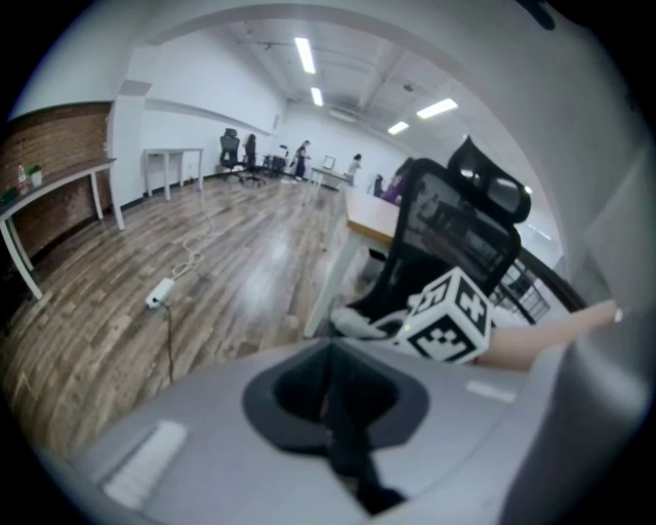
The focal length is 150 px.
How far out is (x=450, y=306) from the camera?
0.362 ft

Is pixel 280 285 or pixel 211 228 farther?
pixel 211 228

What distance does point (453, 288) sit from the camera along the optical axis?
12.4 centimetres

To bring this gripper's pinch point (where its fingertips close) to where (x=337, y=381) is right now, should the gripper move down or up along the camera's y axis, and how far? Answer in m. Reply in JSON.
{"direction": "down", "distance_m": 0.031}

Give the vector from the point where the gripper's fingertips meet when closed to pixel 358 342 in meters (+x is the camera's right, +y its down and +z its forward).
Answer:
(0.012, 0.002, -0.012)

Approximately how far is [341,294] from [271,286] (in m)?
0.580

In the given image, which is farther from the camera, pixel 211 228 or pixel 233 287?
pixel 211 228

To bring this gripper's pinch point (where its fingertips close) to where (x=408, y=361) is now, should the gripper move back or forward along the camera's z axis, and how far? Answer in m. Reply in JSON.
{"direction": "back", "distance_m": 0.042}

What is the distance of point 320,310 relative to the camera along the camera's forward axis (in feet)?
2.302

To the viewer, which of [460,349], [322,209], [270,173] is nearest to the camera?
[460,349]

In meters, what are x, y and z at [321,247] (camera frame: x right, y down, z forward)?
(-0.096, -0.183, 1.794)

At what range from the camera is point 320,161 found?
482.5 cm

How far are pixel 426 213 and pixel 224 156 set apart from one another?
13.737 ft

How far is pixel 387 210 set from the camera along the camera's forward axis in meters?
0.807

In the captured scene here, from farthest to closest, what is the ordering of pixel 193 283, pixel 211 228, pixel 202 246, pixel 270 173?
1. pixel 270 173
2. pixel 211 228
3. pixel 202 246
4. pixel 193 283

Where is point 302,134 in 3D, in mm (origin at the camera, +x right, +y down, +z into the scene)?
(-932, -4506, 4423)

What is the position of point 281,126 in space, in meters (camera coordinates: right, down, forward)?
(-1.722, -4.900, 4.294)

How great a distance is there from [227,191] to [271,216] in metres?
1.306

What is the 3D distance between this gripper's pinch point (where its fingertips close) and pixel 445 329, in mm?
98

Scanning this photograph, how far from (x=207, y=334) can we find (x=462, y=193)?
1249 millimetres

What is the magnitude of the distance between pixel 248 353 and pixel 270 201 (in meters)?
2.524

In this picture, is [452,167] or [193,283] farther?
[193,283]

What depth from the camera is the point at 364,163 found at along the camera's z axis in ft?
15.358

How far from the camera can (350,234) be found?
19.20 inches

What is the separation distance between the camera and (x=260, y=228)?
1.719 metres

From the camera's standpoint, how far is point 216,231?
139.1 cm

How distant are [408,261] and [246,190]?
3316mm
